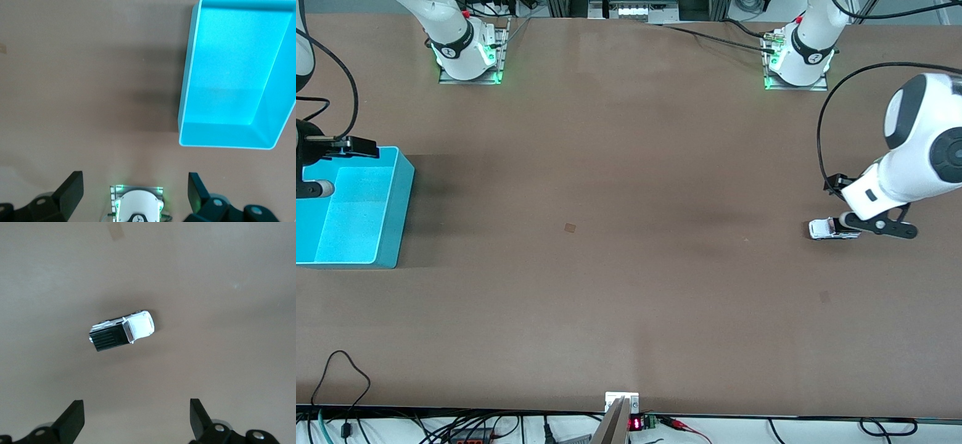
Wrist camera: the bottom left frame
The distance from the camera to pixel (118,322) is 35.1 centimetres.
The estimated distance from pixel (207,288) to the whole white jeep toy at (122,332) is 18.3 centimetres.
Of pixel (154,421) and pixel (250,265), the one nearer the lens is pixel (250,265).
The estimated depth of the whole white jeep toy at (122,332) from the camera is 34.2 centimetres.
Pixel (13,412) is farther from the camera than pixel (207,288) by 16.7 centimetres.
Pixel (39,383) appears at a camera distance of 46.5 centimetres.
The camera sees pixel (199,324) at a depth of 37.1 centimetres.
In the real scene, pixel (154,421) and pixel (199,324) are separated by 29.5 centimetres, point to point.
